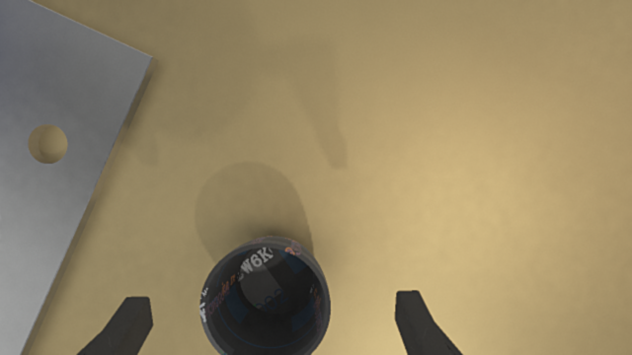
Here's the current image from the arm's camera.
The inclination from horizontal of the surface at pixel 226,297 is 81 deg.
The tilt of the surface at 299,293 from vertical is 90 deg.
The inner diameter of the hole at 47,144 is 22 mm.
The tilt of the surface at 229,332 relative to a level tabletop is 85 deg.
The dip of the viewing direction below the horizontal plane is 88 deg.
